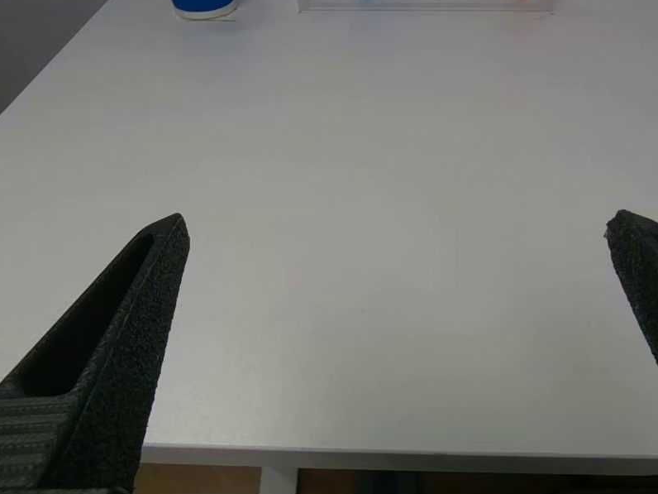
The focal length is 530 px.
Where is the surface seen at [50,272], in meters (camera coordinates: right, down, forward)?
(-0.165, 0.015, 0.327)

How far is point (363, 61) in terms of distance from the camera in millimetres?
459

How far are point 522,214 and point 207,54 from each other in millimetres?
315

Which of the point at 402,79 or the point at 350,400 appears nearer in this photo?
the point at 350,400

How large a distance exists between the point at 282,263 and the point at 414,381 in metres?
0.107

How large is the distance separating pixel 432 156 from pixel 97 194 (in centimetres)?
23.3

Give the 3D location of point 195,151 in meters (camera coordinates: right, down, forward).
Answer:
(-0.097, -0.070, 0.397)

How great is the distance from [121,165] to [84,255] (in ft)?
0.277

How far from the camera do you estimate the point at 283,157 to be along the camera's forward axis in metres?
0.384

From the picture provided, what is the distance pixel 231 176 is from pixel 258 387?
16.5 centimetres

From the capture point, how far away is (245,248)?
0.329 metres

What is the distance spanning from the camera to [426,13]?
50.2 centimetres

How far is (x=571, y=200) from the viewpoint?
0.338 meters

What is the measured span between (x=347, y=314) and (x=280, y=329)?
0.121 feet

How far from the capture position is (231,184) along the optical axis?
37.0 centimetres

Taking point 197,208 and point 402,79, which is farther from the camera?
point 402,79

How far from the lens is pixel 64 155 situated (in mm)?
404

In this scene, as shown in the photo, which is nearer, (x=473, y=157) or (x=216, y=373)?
(x=216, y=373)

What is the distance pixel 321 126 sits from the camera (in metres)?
0.406

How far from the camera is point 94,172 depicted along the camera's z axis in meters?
0.389

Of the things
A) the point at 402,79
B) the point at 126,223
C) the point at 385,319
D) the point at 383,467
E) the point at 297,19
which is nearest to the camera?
the point at 383,467

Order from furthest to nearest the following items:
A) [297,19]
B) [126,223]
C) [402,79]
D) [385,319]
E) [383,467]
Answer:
[297,19], [402,79], [126,223], [385,319], [383,467]

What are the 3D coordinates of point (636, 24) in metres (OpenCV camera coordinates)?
(0.285, -0.206, 0.472)
